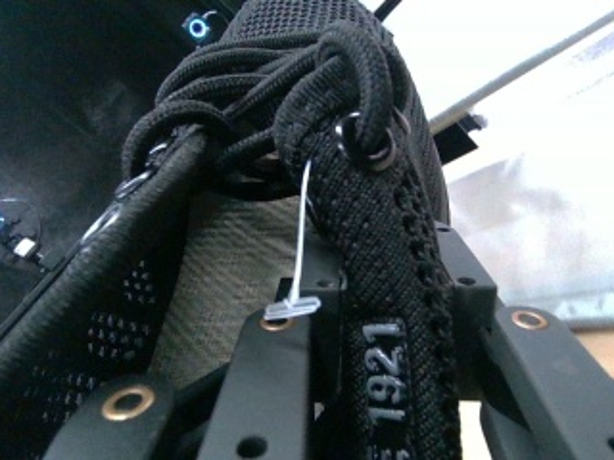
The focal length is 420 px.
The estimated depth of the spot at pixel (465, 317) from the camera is 7.6 cm.
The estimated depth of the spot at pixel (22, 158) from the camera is 114.6 cm.
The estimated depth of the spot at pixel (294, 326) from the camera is 7.2 cm.
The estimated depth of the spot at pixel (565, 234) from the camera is 34.6 cm.
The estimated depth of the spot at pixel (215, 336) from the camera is 13.0 cm.
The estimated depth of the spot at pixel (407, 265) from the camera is 7.4 cm.
